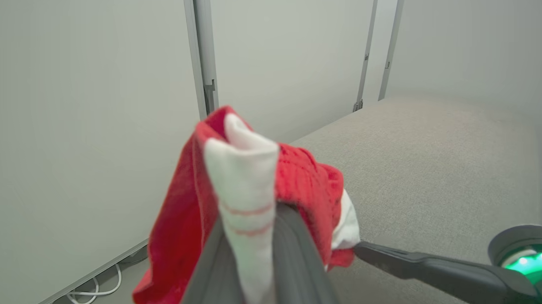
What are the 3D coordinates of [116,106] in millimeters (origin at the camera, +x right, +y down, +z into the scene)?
(-355, -105, 539)

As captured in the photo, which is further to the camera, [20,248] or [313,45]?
[313,45]

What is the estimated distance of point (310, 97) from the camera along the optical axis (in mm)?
1126

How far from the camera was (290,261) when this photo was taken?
0.197 feet

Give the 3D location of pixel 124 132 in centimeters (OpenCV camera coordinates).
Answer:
(-35.4, -4.7, 56.9)

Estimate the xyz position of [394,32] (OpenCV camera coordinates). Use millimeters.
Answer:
(640, -619, 1242)

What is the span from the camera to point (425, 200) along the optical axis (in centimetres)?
41.9

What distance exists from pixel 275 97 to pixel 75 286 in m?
0.851

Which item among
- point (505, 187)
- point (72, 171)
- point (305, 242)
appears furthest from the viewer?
point (72, 171)

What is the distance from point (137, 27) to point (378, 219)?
0.629 m

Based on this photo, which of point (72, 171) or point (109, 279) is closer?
point (72, 171)

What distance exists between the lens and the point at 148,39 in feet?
1.794

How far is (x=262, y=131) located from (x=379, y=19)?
0.912 metres

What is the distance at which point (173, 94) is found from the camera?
635 mm

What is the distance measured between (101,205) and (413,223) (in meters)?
0.680

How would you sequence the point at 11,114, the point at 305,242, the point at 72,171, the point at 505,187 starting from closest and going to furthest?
the point at 305,242 < the point at 11,114 < the point at 505,187 < the point at 72,171

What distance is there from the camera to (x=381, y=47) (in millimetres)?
1314

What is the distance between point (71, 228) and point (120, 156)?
0.667ft

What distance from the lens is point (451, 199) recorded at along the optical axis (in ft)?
1.383

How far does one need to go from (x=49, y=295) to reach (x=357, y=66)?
61.37 inches

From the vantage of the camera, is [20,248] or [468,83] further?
[468,83]

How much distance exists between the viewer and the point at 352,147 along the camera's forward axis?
599 mm

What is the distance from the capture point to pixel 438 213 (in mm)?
394
